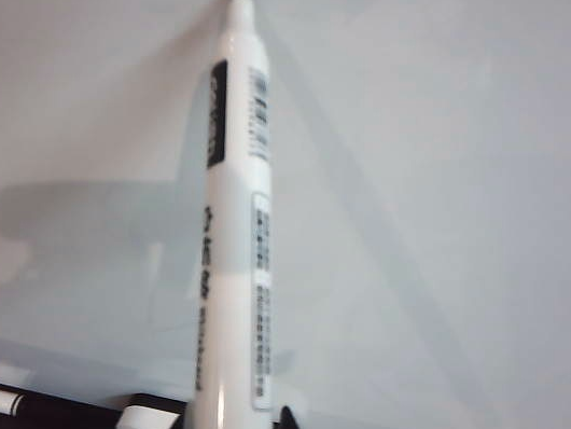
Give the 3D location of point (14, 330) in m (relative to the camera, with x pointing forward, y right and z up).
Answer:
(0.301, -0.167, -0.071)

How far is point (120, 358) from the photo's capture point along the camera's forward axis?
30.7 centimetres

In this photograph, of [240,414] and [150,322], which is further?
[150,322]

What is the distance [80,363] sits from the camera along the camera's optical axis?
321mm

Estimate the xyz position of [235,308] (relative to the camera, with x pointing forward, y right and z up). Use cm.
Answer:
(9.7, -1.0, -1.9)

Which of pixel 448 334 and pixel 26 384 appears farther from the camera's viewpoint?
pixel 26 384

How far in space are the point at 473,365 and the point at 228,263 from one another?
7.95 inches

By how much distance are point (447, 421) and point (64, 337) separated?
0.244 metres

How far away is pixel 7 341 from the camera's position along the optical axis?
0.312 metres

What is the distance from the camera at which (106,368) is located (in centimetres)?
32.0

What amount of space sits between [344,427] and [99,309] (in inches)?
7.19

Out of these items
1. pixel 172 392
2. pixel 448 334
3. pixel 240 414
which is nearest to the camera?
pixel 240 414

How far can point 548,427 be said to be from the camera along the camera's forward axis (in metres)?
0.293

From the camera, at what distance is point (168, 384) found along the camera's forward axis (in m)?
0.324

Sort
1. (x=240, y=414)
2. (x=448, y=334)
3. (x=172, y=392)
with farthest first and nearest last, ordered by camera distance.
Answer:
(x=172, y=392), (x=448, y=334), (x=240, y=414)

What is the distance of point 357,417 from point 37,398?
23.9cm

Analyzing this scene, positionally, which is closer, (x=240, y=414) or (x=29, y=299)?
(x=240, y=414)

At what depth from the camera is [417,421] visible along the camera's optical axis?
313 millimetres

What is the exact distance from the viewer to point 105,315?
273 mm

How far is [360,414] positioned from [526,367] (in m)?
0.112

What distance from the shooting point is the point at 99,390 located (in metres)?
0.348

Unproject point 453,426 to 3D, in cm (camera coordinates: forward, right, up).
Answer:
(31.0, 10.7, -13.5)

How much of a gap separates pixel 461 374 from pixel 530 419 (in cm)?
6.7
